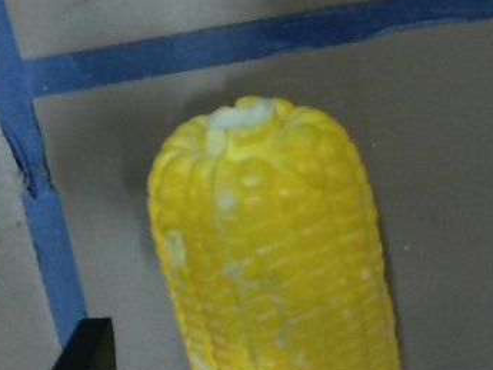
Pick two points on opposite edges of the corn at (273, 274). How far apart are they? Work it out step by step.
Actual span ≈ 5.0 cm
Endpoints: (169, 292), (382, 256)
Span in the image = √((382 - 169)² + (292 - 256)²) = 216 px
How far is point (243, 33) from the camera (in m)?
0.163
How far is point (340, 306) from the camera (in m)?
0.143
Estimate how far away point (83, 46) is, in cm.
16.2
